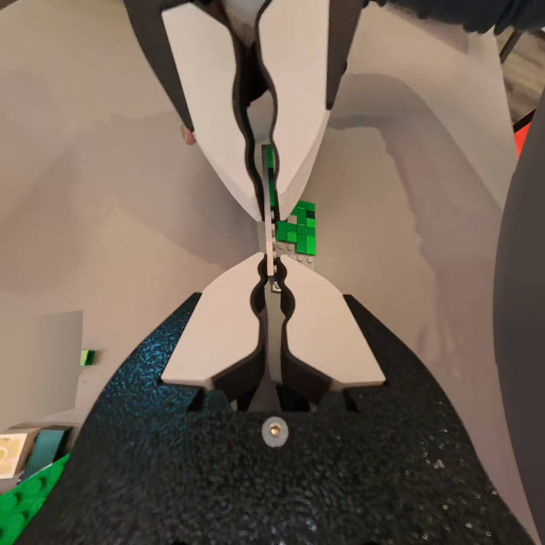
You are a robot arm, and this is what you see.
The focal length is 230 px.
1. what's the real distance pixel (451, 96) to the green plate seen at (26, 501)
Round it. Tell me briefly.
Looks like 56 cm.
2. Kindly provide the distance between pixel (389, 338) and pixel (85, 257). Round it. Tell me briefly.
About 17 cm, straight-line.
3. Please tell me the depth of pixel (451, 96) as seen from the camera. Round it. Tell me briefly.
About 33 cm from the camera.
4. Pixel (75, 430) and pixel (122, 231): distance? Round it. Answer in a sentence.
It comes to 12 cm.
